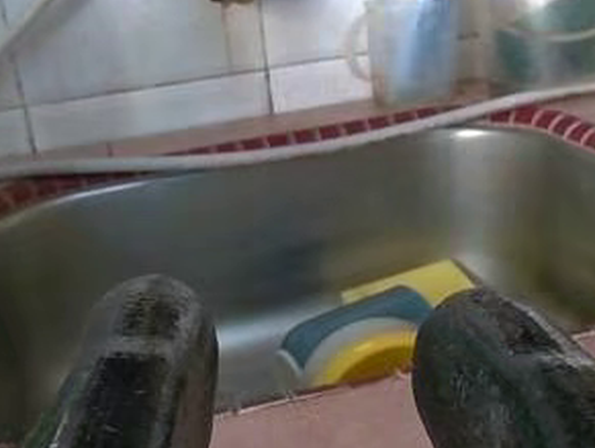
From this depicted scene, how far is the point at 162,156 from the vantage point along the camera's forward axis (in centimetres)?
58.7

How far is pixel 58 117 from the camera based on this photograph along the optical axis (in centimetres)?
62.3

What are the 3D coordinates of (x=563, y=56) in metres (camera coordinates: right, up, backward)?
(0.185, 0.117, -0.591)

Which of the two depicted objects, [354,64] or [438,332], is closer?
[438,332]

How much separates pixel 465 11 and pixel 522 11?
45 mm

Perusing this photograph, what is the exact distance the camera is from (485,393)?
0.084 m

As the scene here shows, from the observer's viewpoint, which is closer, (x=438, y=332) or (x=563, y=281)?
(x=438, y=332)

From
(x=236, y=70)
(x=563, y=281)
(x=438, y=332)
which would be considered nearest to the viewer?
(x=438, y=332)

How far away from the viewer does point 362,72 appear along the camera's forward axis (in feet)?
2.189

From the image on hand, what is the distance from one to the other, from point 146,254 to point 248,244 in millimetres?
74

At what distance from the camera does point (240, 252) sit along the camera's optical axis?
0.602 m

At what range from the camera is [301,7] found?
648mm

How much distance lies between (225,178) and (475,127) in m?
0.185

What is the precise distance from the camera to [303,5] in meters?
0.648

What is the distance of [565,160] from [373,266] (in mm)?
161

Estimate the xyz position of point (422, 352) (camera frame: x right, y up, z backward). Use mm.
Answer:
(15, -16, -102)

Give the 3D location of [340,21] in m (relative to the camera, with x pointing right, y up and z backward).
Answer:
(0.033, 0.159, -0.660)

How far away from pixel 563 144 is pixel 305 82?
0.692 feet

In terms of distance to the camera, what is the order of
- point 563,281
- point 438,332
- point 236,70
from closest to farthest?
point 438,332, point 563,281, point 236,70

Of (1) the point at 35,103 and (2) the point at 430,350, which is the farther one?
(1) the point at 35,103

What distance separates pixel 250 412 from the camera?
0.273 metres

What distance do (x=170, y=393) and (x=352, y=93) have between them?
0.616m

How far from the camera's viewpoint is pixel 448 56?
0.625 metres
